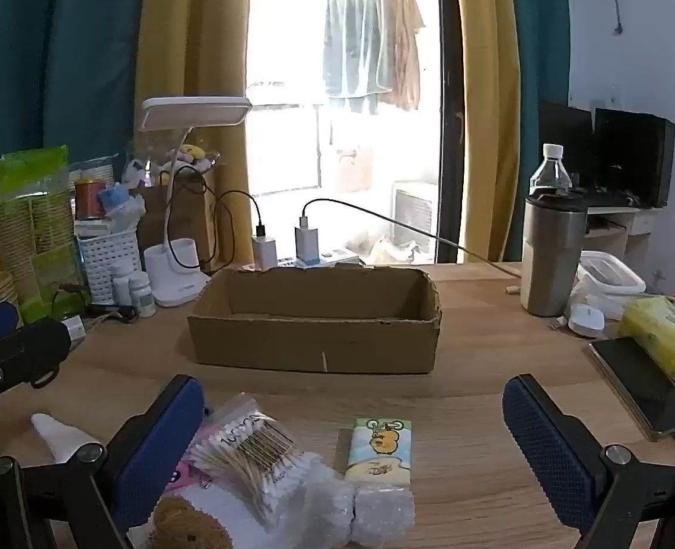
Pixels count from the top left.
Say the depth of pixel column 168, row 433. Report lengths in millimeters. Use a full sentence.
Pixel column 168, row 433 appears at a camera distance of 84 millimeters.
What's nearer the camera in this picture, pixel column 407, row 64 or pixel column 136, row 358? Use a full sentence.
Of pixel column 136, row 358 and pixel column 407, row 64, the one nearer the lens is pixel column 136, row 358.
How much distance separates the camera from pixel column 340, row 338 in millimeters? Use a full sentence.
Pixel column 340, row 338 has a depth from the camera of 343 millimeters.
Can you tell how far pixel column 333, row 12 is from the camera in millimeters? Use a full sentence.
Along the camera's viewing axis, pixel column 333, row 12 is 1568 millimeters out.
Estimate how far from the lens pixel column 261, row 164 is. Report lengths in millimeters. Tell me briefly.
The depth of pixel column 261, row 164 is 2112 millimeters.
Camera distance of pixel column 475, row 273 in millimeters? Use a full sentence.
In this image, the depth of pixel column 475, row 273 is roughly 593 millimeters.
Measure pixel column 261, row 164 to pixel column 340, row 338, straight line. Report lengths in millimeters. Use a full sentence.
A straight line from pixel column 261, row 164 to pixel column 340, row 338 would be 1968 millimeters long.
